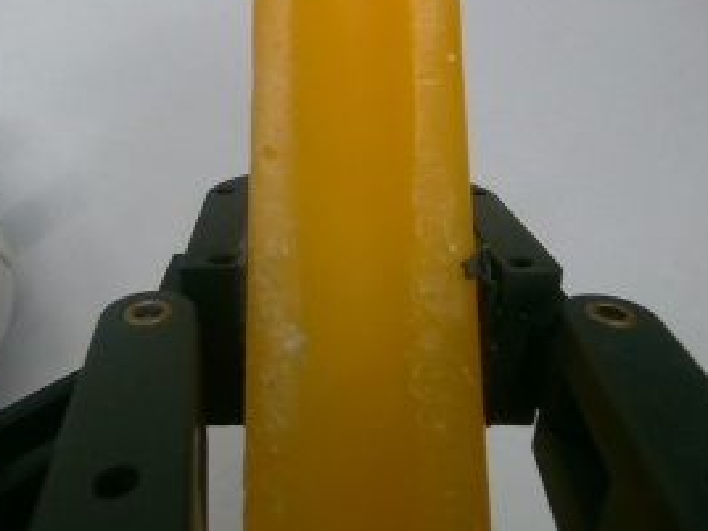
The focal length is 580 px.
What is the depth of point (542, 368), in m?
0.082
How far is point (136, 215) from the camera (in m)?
0.237
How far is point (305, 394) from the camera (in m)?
0.076
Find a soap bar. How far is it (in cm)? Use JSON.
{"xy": [365, 468], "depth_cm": 7.4}
